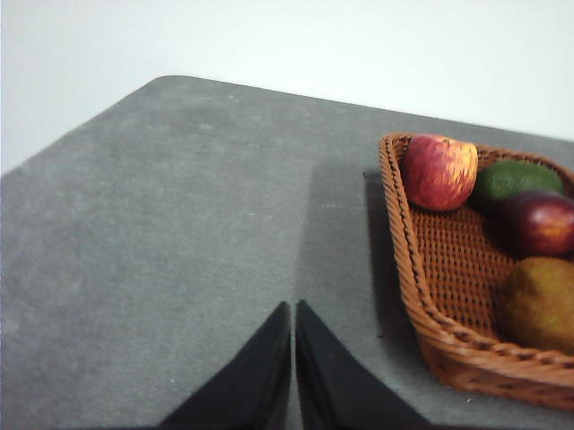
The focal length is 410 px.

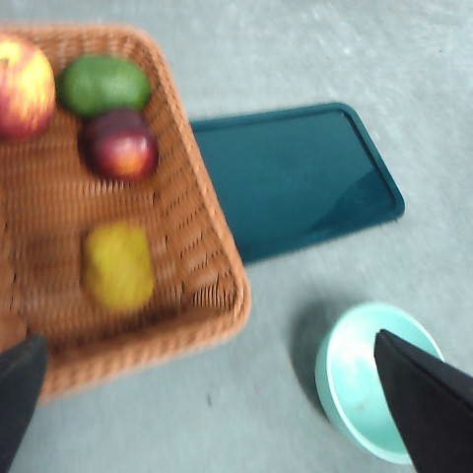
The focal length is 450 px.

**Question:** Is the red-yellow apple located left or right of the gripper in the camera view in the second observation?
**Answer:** Left

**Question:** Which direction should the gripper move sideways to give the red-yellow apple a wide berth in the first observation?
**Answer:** Left

